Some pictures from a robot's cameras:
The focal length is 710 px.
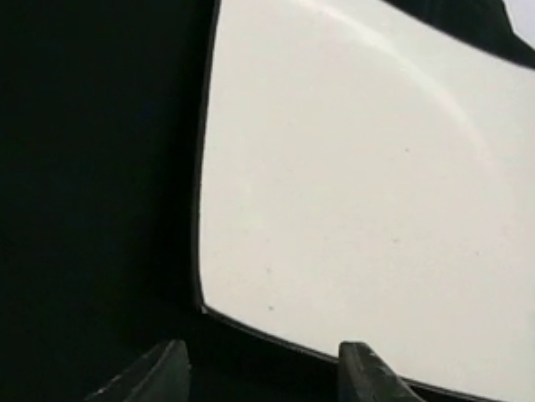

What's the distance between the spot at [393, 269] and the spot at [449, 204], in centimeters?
5.8 cm.
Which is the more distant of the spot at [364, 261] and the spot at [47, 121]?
The spot at [364, 261].
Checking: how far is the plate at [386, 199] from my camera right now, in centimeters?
31.8 cm.
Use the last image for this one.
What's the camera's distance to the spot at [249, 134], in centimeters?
29.4 cm.
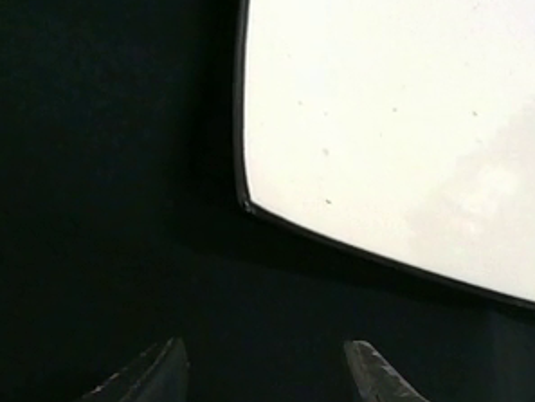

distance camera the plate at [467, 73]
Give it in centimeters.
25.9 cm.
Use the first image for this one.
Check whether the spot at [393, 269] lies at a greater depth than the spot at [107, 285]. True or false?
True.
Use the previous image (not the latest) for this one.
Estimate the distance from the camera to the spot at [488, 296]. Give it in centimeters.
33.1 cm.
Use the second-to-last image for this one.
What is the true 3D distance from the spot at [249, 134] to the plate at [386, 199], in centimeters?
7.1 cm.
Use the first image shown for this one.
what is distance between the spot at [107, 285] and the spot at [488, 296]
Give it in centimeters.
18.5 cm.
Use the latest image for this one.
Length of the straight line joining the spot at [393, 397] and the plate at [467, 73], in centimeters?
17.9 cm.
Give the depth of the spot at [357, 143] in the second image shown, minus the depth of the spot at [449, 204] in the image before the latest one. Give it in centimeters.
-12.1 cm.
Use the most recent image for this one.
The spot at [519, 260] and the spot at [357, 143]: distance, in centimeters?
7.5 cm.
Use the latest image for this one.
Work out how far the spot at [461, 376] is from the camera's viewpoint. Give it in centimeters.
22.5 cm.
